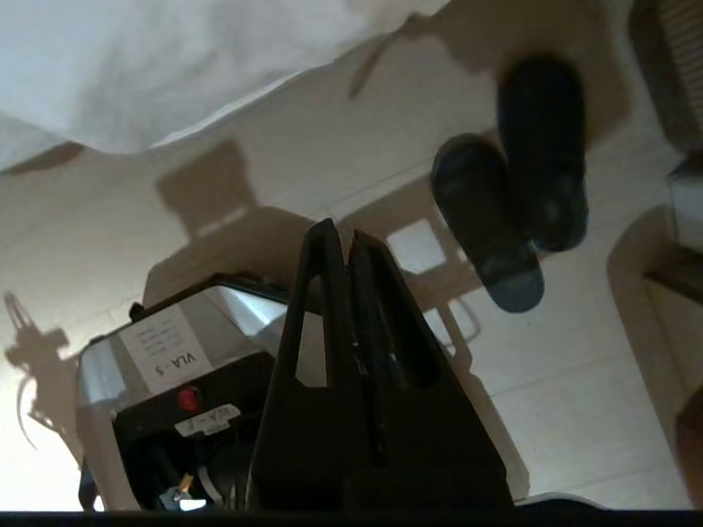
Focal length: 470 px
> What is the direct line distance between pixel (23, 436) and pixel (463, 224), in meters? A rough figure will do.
They're about 1.02 m apart.
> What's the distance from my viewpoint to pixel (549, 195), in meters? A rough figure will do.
Depth: 0.70 m.
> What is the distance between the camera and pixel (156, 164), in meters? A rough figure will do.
0.77 m.
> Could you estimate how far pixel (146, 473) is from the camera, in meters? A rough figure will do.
It's roughly 0.57 m from the lens.
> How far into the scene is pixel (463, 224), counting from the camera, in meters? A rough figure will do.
Pixel (463, 224) sits about 0.73 m away.
